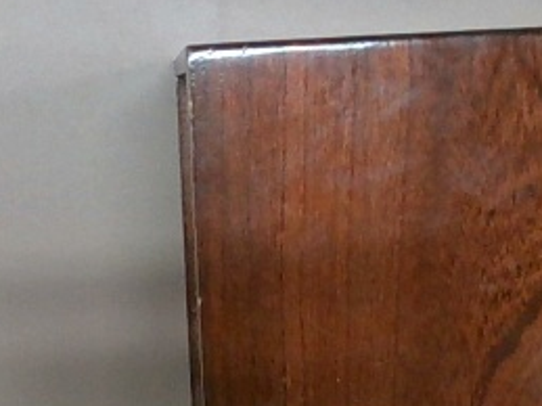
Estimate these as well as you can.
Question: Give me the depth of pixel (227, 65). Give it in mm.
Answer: Its depth is about 348 millimetres.

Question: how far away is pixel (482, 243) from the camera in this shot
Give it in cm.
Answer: Close to 37.6 centimetres.

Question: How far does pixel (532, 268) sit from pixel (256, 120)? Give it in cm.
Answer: roughly 13.8 centimetres

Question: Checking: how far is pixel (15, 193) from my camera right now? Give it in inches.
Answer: It's roughly 21.4 inches from the lens.

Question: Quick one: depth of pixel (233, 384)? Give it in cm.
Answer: Approximately 36.7 centimetres.

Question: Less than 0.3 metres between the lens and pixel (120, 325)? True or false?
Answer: False.

